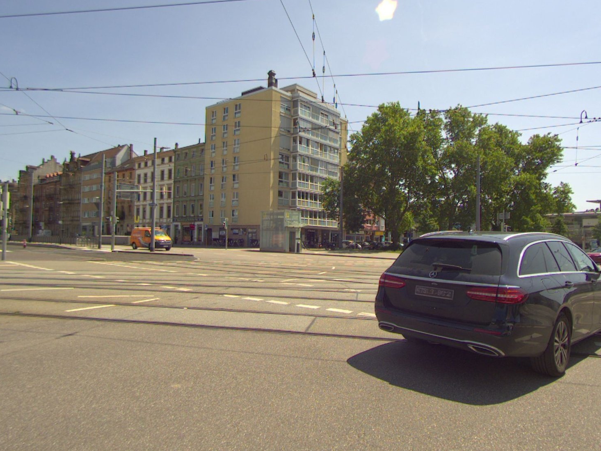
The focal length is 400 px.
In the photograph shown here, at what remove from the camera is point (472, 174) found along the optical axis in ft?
175

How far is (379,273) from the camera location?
414 cm

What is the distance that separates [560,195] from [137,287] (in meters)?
61.9

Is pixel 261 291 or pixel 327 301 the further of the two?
pixel 261 291

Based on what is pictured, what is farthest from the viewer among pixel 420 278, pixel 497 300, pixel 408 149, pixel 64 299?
pixel 408 149

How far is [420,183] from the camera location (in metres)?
53.2

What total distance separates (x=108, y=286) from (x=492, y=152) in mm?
53425

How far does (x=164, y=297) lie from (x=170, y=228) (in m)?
69.2

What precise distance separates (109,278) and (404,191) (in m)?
55.5

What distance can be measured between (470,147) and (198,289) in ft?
163

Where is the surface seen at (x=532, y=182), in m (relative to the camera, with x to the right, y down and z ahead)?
(30.71, -5.51, 54.48)

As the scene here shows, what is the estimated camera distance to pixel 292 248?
43.1m

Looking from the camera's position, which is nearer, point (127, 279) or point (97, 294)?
point (97, 294)

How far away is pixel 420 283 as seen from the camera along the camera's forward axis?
3933 millimetres

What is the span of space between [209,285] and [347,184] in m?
49.8

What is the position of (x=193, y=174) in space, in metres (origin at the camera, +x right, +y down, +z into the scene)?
(-18.73, -8.52, 70.20)

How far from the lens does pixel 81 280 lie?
35.7ft

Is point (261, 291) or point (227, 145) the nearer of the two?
point (261, 291)

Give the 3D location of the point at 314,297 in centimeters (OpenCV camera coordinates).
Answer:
(31, 151, 880)

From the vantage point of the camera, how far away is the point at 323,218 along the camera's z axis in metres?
67.1

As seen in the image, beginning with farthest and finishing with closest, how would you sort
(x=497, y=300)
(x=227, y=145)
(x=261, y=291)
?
(x=227, y=145), (x=261, y=291), (x=497, y=300)

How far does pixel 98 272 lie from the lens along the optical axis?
42.3 ft

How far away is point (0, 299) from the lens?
297 inches
